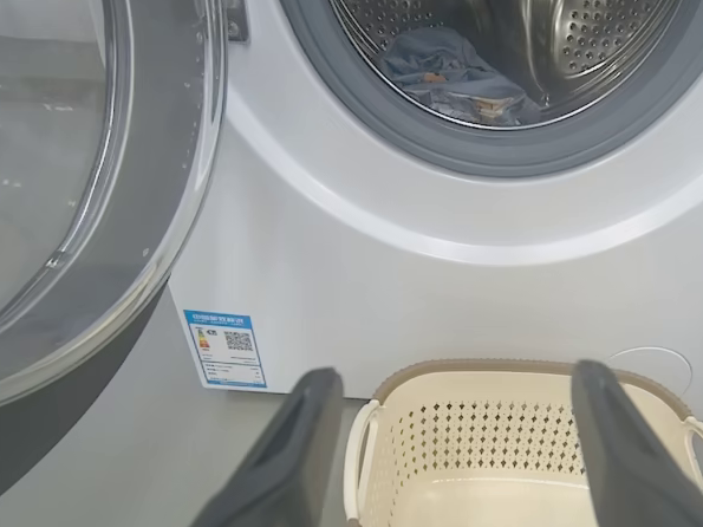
From where the picture was taken, pixel <280, 318> is about 57 centimeters away.
In camera coordinates, pixel <638, 229> has a depth of 45 centimeters.
The estimated depth of pixel <358, 71> from the camera is 43 centimeters.
Measured from the camera, the farther of pixel <97, 500> and pixel <679, 140> is pixel <97, 500>.
Pixel <679, 140> and pixel <280, 318> sit about 39 centimeters from each other.
Pixel <173, 331> sits 75 centimeters from the camera.
